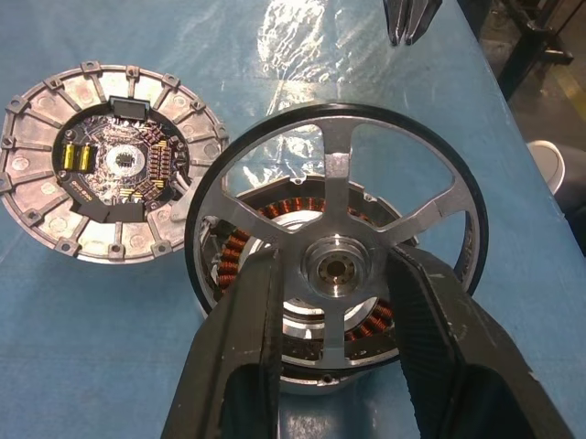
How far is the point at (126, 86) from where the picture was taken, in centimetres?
16.0
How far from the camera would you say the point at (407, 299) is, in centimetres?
7.8
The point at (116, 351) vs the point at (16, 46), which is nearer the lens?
point at (116, 351)
